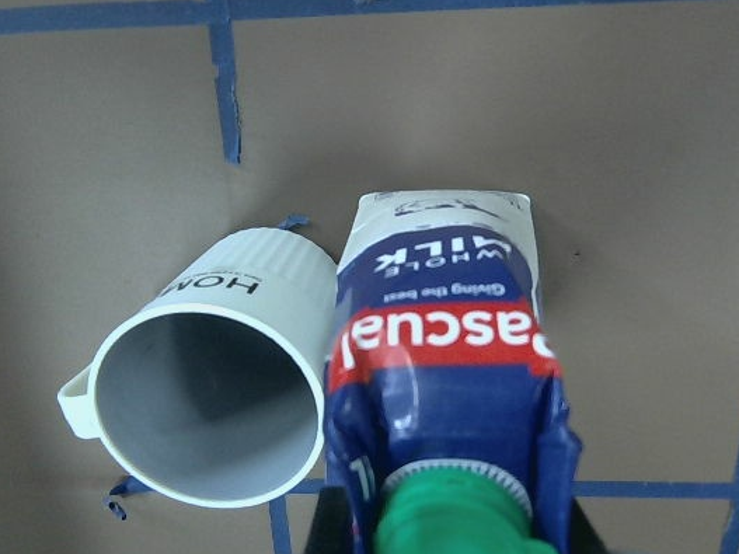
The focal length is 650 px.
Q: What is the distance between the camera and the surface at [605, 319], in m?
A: 0.300 meters.
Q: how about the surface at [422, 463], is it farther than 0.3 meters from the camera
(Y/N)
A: N.
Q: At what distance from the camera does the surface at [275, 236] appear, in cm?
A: 28.5 centimeters.
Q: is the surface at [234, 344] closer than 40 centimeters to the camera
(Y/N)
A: Y.
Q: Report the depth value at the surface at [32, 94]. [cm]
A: 29.2 centimeters.
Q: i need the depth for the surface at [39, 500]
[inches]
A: 14.7 inches.
